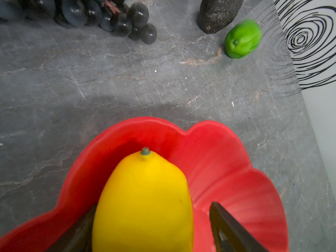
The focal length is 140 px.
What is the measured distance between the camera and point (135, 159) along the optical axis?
0.082 metres

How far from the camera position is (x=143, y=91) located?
0.156 meters

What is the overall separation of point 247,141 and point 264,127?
0.209ft

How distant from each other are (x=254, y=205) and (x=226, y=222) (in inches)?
4.12

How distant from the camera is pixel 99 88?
0.431 feet

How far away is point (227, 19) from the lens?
0.731 feet

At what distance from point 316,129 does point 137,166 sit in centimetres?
59.9

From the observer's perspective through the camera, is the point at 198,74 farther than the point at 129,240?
Yes

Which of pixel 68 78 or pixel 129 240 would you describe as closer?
pixel 129 240

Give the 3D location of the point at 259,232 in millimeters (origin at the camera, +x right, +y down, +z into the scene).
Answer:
(98, 107, 158)

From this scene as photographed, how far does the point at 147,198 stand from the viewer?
0.071 metres

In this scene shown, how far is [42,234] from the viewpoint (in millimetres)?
60

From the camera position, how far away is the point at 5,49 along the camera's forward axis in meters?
0.098

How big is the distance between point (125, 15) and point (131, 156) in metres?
0.128

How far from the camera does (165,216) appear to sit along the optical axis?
0.070 metres

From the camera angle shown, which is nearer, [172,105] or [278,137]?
[172,105]

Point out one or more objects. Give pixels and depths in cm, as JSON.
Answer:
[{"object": "fruit bowl", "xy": [229, 174], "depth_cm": 15.4}]

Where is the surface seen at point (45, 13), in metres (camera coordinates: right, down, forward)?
(-0.087, -0.075, 0.094)
